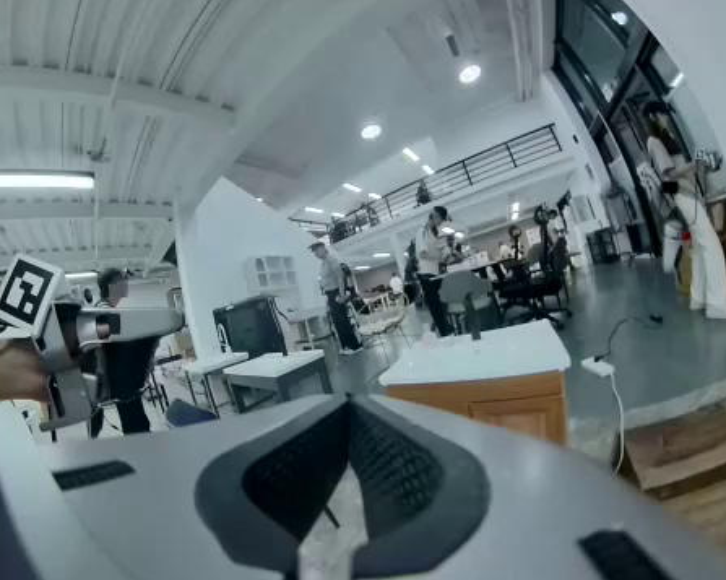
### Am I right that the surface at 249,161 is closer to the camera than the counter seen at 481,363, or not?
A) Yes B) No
B)

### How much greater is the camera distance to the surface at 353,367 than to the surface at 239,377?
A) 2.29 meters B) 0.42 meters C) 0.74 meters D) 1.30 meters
D)

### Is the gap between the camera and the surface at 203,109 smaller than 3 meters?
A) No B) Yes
B)

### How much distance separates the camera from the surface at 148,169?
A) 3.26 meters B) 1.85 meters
B)

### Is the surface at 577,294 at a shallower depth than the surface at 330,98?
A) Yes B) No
A)

